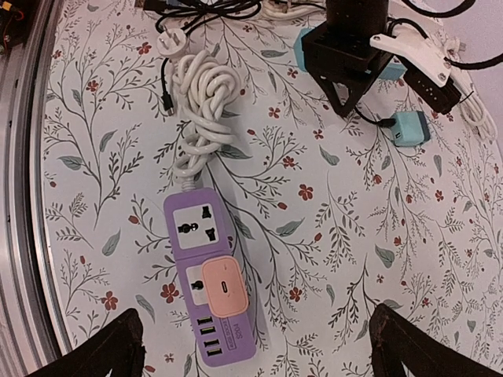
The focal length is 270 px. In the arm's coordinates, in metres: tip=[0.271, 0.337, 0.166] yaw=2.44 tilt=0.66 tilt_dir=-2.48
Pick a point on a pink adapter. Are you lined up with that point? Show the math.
Pink adapter: at (225, 287)
Going straight down, the gripper lands at: (236, 289)
Gap right in the image ≈ -0.008 m
Gap up in the image ≈ 0.002 m
Image right, in the arm's axes = (cos(yaw), sin(yaw)) = (cos(2.44), sin(2.44)) = (-0.764, 0.645)
Image up, in the arm's axes = (-sin(yaw), cos(yaw)) = (-0.645, -0.764)
Move = gap right × image right + gap up × image up = -0.008 × (-0.764, 0.645) + 0.002 × (-0.645, -0.764) = (0.005, -0.007) m
New position = tip + move = (0.271, 0.337) + (0.005, -0.007) = (0.276, 0.330) m
Distance to move = √(0.005² + (-0.007)²) = 0.009 m
Lined up (within 0.02 m)? 0.009 < 0.02, so yes
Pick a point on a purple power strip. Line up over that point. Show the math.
Purple power strip: at (200, 253)
Going straight down, the gripper lands at: (236, 289)
Gap right in the image ≈ -0.026 m
Gap up in the image ≈ 0.024 m
Image right, in the arm's axes = (cos(yaw), sin(yaw)) = (cos(2.44), sin(2.44)) = (-0.764, 0.645)
Image up, in the arm's axes = (-sin(yaw), cos(yaw)) = (-0.645, -0.764)
Move = gap right × image right + gap up × image up = -0.026 × (-0.764, 0.645) + 0.024 × (-0.645, -0.764) = (0.004, -0.035) m
New position = tip + move = (0.271, 0.337) + (0.004, -0.035) = (0.275, 0.302) m
Distance to move = √(0.004² + (-0.035)²) = 0.035 m
Lined up to begin with (within 0.02 m)? 0.035 ≥ 0.02, so no
